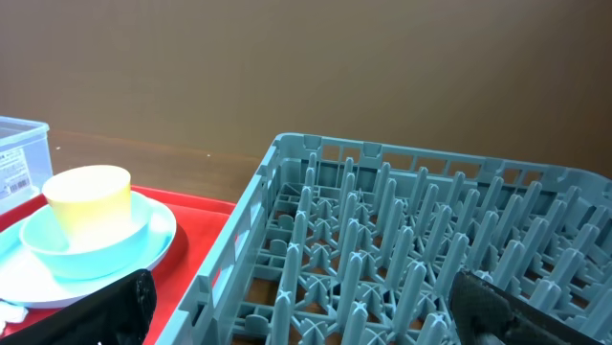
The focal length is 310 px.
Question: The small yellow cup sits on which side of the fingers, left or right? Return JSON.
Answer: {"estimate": "left"}

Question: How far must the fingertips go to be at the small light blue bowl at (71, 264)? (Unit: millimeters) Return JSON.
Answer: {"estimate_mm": 295}

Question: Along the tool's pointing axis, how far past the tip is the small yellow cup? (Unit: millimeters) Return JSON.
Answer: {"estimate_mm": 198}

